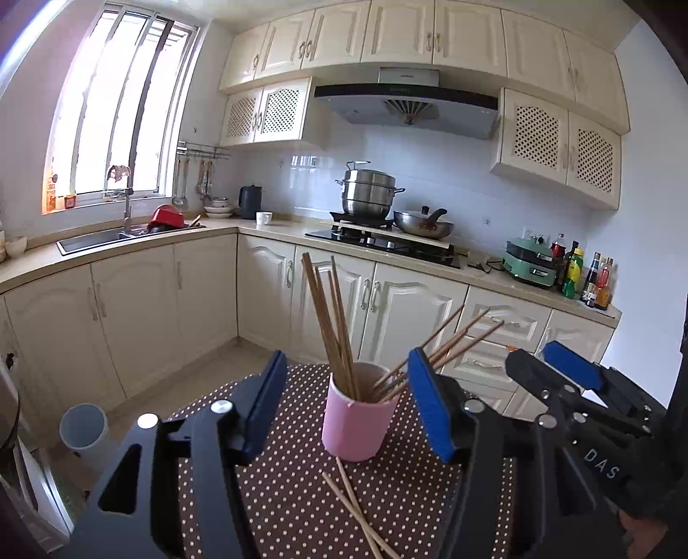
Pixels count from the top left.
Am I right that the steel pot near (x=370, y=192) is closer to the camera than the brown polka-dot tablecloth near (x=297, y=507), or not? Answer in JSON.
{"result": false}
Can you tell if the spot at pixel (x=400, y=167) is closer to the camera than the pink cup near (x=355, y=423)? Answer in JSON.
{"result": false}
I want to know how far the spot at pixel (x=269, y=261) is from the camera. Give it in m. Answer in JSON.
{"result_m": 1.301}
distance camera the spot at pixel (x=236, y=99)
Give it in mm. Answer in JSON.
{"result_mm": 1382}
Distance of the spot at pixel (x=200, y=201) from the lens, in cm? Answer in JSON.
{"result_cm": 159.4}
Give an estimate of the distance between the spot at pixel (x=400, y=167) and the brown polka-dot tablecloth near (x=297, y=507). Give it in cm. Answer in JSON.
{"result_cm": 154.6}
